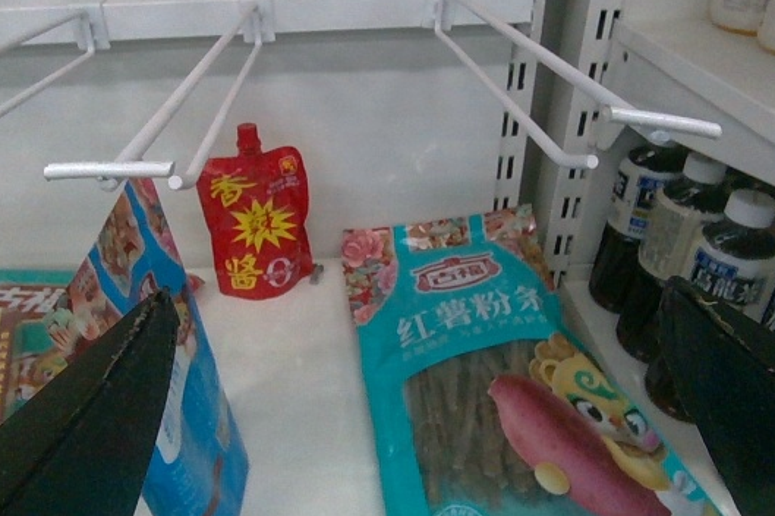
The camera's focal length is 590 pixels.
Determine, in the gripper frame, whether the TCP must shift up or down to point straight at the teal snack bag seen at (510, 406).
down
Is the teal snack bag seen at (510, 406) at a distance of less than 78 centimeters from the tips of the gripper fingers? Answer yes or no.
yes
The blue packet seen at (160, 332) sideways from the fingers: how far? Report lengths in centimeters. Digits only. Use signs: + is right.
-4.0
